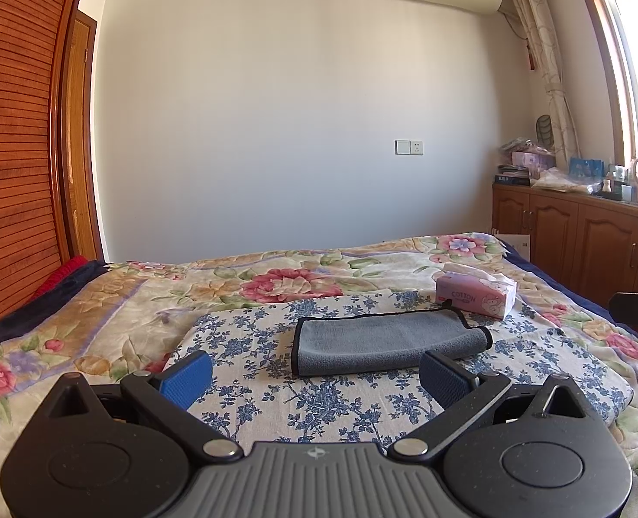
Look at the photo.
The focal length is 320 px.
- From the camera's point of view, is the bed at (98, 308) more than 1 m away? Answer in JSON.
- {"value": false}
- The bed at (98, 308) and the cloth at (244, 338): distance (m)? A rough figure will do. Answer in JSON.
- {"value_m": 0.42}
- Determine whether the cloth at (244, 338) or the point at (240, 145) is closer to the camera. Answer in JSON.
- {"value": "cloth at (244, 338)"}
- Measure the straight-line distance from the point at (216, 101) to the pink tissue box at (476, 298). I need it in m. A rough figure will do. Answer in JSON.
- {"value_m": 1.71}
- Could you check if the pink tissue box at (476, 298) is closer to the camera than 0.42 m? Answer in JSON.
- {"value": false}
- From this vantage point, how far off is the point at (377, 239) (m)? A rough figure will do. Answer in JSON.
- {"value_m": 1.91}
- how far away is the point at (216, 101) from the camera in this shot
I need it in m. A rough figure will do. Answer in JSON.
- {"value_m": 1.64}
